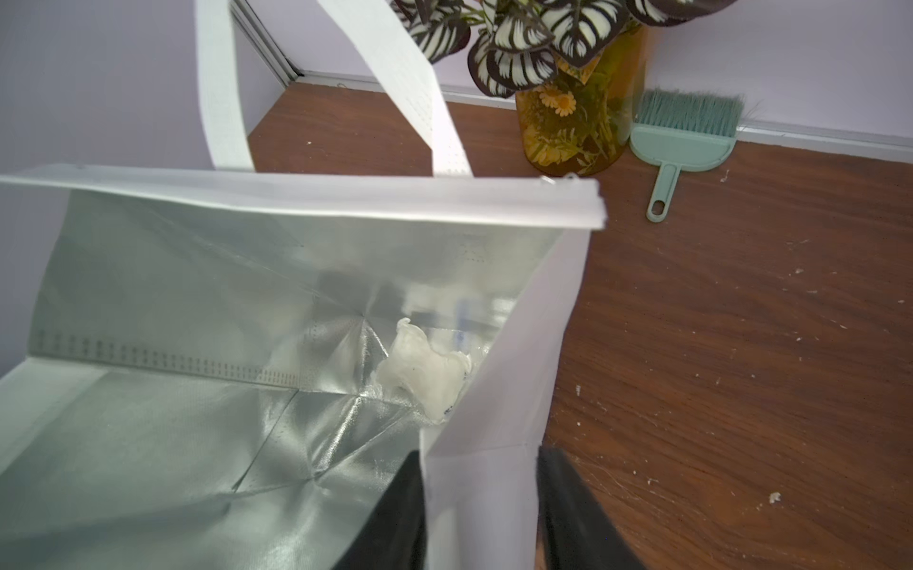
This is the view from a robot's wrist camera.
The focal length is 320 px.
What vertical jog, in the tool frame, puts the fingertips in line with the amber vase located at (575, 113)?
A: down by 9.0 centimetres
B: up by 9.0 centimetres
B
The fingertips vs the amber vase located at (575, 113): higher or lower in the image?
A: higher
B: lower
B
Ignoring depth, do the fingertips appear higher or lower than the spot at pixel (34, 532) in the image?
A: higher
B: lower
A
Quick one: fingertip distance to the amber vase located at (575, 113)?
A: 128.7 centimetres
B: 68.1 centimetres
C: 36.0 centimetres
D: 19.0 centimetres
C
